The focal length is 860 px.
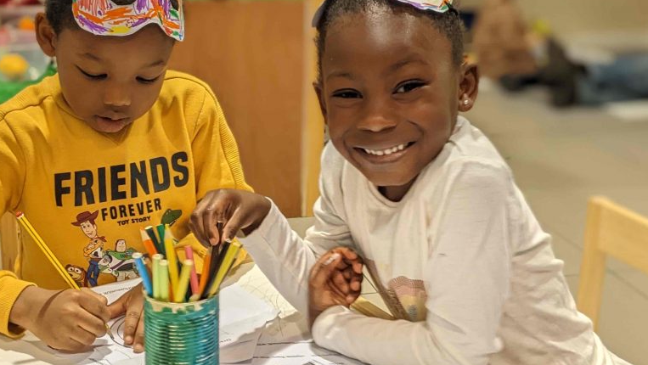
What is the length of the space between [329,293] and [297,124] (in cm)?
81

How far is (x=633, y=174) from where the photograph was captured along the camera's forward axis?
340cm

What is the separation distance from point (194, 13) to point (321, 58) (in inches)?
47.3

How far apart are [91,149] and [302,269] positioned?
30 cm

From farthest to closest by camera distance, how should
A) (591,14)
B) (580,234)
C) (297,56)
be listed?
(591,14) → (580,234) → (297,56)

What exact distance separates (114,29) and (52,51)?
124 mm

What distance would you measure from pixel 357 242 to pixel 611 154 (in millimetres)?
2899

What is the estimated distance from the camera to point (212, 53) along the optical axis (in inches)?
75.5

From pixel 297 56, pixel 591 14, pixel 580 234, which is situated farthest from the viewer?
pixel 591 14

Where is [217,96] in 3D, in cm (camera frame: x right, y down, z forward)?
(-16, -13, 132)

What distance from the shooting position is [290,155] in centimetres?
150

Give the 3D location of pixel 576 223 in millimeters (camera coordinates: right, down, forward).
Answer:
(805, 131, 2786)

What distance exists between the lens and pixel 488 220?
0.85 meters

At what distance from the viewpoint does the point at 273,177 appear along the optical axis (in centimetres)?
134

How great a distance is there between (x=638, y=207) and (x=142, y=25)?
2458 millimetres

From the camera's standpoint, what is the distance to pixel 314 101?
176cm

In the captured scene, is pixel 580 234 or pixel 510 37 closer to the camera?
pixel 580 234

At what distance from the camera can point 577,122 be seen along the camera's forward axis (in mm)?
4133

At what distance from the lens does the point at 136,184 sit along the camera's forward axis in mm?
1082

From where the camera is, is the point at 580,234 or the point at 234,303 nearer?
the point at 234,303

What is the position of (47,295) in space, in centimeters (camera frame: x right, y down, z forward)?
(-29, 12, 90)

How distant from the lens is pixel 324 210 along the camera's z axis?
1.05m

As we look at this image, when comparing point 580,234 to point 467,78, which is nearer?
point 467,78
